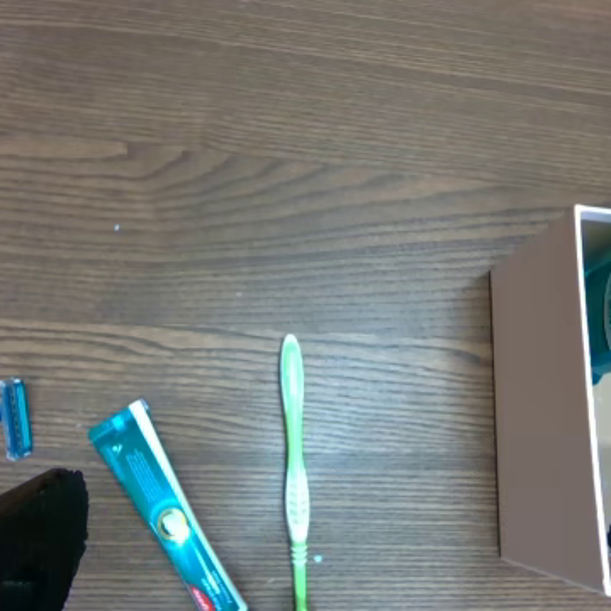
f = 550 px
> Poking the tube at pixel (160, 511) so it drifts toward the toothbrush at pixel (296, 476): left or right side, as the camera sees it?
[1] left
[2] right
[1] left
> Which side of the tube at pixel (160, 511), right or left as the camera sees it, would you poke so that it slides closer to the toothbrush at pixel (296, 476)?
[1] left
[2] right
[1] left
